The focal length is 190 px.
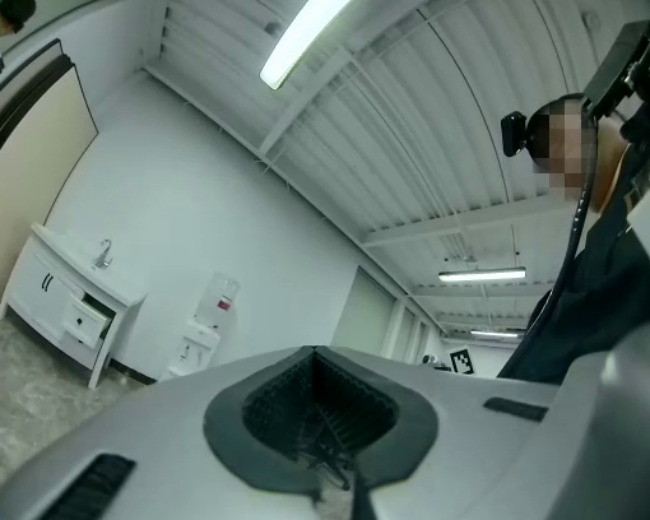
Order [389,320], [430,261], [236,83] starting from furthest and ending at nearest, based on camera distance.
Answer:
[389,320] → [430,261] → [236,83]

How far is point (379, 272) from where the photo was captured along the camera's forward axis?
3.578m

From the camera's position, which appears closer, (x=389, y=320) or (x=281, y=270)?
(x=281, y=270)

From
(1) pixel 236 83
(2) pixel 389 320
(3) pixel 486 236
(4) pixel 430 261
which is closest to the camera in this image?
(1) pixel 236 83

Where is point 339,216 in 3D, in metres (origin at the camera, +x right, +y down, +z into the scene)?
(0.214, -0.633, 2.708)

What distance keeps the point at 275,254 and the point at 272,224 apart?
1.196ft

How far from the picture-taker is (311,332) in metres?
2.505

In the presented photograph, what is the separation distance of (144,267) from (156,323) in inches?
21.27

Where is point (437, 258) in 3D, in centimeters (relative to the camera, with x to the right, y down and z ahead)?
(182.0, -2.2, 287.2)

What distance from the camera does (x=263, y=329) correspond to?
6.829 feet

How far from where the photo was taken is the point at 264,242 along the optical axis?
7.168ft

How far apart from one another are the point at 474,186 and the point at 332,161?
1.554 m

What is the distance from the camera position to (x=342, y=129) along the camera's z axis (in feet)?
5.429

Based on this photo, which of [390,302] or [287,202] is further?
[390,302]

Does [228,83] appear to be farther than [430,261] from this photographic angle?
No

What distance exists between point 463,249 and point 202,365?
3328 millimetres

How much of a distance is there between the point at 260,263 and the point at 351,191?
1442mm

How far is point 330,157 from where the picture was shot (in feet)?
6.577

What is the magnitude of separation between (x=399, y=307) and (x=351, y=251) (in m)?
1.929

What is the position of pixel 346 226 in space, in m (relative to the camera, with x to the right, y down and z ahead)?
(0.311, -0.496, 2.782)

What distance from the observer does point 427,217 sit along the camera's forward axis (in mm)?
2228

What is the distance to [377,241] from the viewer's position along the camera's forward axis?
2.786 metres

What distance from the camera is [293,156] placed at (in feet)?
7.079
